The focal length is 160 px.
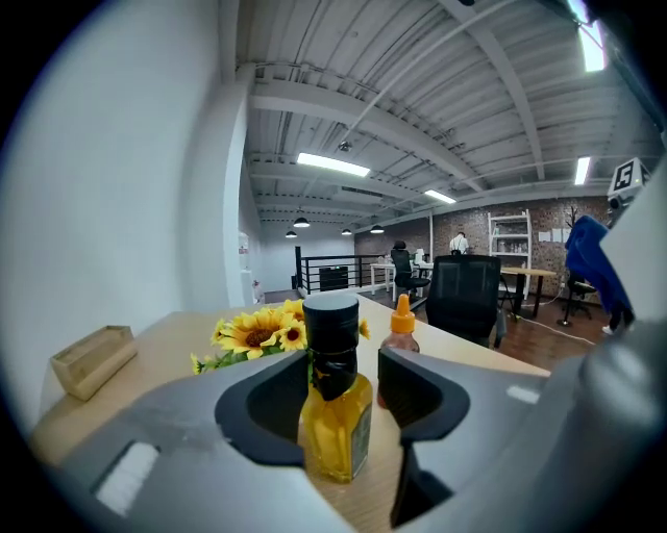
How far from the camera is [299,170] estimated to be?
3050mm

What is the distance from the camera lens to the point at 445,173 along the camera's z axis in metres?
2.90

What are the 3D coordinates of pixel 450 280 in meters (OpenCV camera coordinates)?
(0.798, 0.082, 0.960)

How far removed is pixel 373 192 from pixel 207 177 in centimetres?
393.6

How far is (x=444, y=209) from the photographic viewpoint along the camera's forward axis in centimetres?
416.9

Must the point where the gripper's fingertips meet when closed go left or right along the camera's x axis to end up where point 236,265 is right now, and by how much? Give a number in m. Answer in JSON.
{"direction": "left", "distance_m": 0.835}

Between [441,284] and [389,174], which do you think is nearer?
[441,284]

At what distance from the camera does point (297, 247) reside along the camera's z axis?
13.752 ft

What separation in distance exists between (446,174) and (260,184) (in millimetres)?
4627

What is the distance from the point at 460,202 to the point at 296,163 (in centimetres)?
448.9

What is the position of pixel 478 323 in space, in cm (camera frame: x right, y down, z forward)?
(91.6, 35.2, 78.0)

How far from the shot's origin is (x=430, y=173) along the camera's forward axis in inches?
119.17

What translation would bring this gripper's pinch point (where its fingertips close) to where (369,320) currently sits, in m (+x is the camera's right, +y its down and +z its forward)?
(0.110, 0.130, 0.430)

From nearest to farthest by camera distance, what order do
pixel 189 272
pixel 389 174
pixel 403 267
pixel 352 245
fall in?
pixel 189 272
pixel 403 267
pixel 389 174
pixel 352 245

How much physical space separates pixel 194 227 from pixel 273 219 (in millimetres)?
4535

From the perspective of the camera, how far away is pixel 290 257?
5.04 m

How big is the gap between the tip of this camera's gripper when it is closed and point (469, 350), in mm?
387

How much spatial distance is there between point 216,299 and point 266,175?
3.00 m

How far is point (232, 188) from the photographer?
40.81 inches

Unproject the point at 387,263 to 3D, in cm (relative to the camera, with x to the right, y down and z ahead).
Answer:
(109.3, -10.5, 330.2)

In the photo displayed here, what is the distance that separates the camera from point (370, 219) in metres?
5.39

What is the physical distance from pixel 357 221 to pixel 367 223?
1.160 feet

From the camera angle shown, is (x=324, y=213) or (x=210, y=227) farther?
(x=324, y=213)

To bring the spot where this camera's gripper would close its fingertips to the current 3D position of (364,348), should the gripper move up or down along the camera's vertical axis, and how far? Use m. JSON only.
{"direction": "down", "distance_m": 0.147}

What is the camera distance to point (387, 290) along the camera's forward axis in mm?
3959

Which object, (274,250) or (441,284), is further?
(274,250)

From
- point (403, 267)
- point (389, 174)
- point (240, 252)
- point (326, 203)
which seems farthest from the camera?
point (326, 203)
